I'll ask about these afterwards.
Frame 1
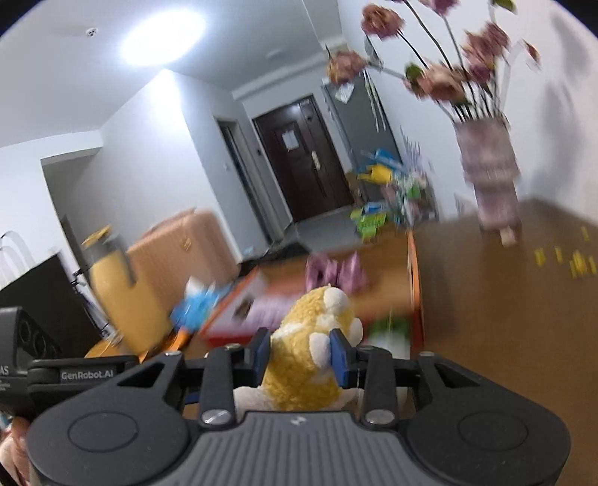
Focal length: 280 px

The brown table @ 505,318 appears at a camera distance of 27 cm.
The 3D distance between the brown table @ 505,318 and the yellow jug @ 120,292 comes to 71 cm.
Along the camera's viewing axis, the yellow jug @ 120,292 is 54 cm out.
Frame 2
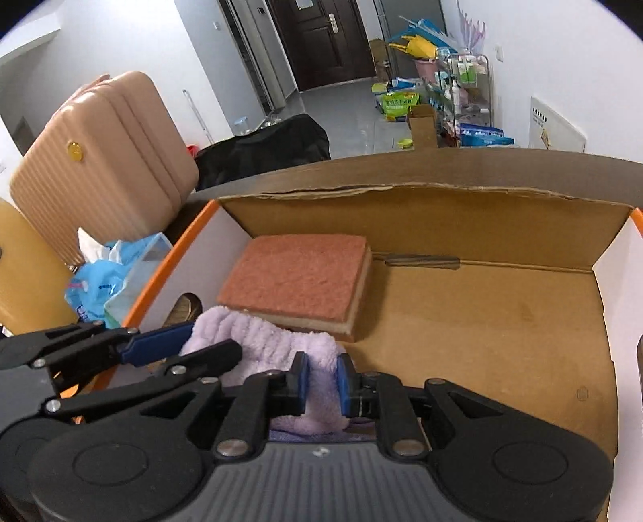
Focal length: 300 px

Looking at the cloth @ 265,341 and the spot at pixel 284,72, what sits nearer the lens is the cloth @ 265,341.
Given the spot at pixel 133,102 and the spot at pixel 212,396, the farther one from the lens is the spot at pixel 133,102.
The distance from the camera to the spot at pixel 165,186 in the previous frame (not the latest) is 278 cm.
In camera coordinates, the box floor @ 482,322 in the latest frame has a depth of 18 cm.
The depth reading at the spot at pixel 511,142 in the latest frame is 110 cm.
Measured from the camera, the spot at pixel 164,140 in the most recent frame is 31 cm away.
